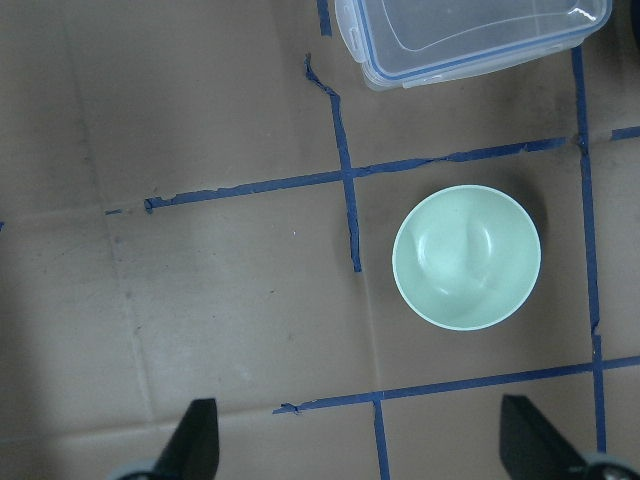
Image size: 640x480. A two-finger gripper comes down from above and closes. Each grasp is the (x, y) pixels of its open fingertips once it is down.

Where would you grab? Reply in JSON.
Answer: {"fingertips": [[414, 319], [445, 271]]}

